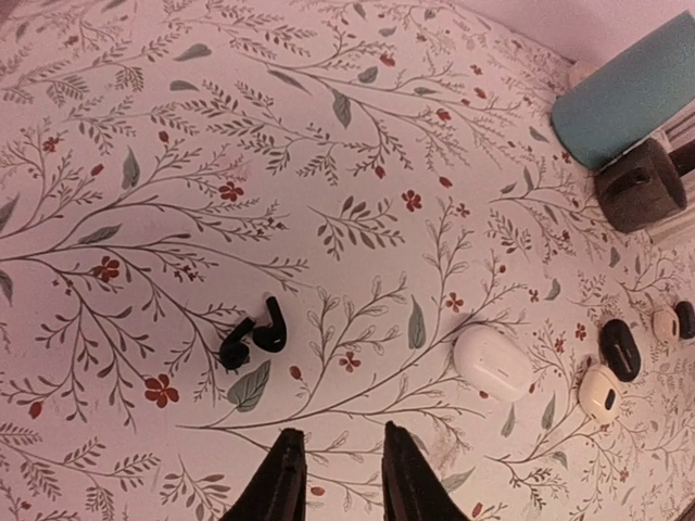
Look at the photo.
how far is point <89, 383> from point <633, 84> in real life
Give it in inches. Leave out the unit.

20

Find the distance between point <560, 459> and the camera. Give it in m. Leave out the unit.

0.24

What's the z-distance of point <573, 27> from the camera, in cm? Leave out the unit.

41

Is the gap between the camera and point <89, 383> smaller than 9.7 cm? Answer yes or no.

No

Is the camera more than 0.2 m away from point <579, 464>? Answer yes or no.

Yes

